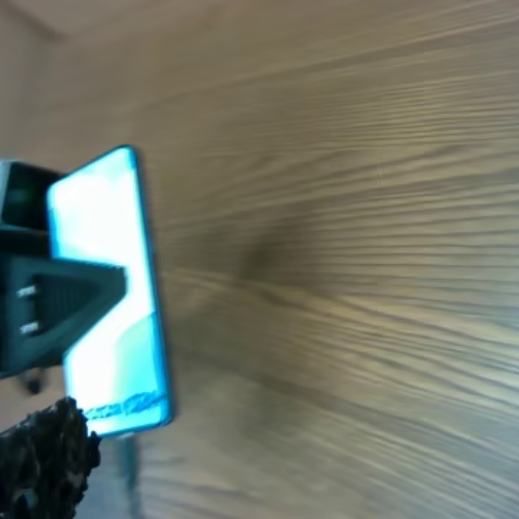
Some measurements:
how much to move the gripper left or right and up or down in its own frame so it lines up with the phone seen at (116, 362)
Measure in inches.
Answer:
4.5 in to the left and 3.4 in down
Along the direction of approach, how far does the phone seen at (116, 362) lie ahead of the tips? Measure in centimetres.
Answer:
13.3 cm
